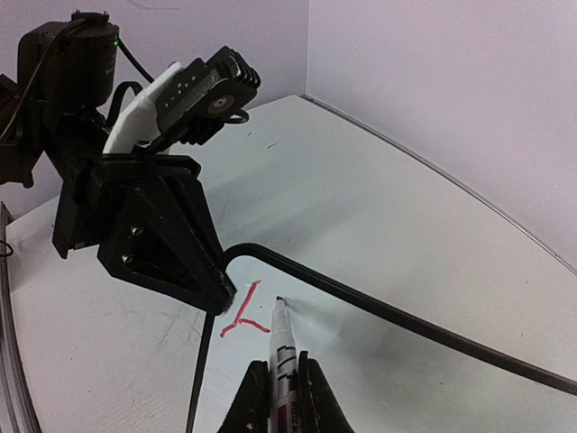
[INFO] up-down alignment to the whiteboard @ (395, 381), tool frame (centimetres): 4 down
[INFO] fingertip distance (the white marker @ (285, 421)) (centimetres): 3
[INFO] lateral correction for the whiteboard @ (395, 381): right
